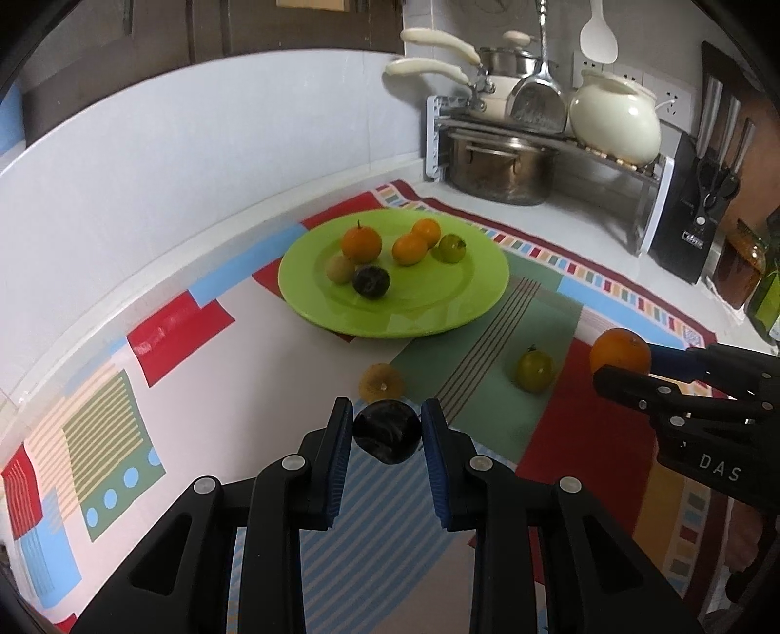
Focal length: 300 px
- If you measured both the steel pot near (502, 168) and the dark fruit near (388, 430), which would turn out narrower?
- the dark fruit
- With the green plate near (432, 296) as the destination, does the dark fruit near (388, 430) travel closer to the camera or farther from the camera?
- farther
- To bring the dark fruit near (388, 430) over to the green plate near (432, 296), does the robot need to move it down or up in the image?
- up
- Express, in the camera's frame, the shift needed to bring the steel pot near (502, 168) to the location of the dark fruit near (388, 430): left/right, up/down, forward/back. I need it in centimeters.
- left 17.8 cm / down 28.8 cm / back 28.5 cm
